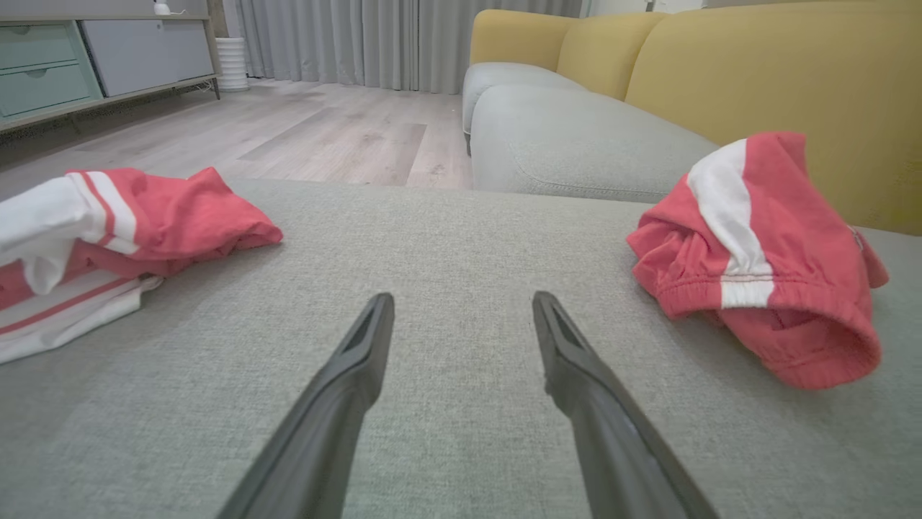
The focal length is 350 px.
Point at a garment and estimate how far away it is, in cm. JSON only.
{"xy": [753, 256], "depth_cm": 16.8}
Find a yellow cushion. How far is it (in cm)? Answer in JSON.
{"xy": [798, 67], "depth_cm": 68.3}
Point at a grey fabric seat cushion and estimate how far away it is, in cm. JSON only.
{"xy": [565, 143], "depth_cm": 64.6}
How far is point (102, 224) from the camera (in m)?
0.163
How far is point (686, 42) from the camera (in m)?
1.063
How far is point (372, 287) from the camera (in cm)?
21.8
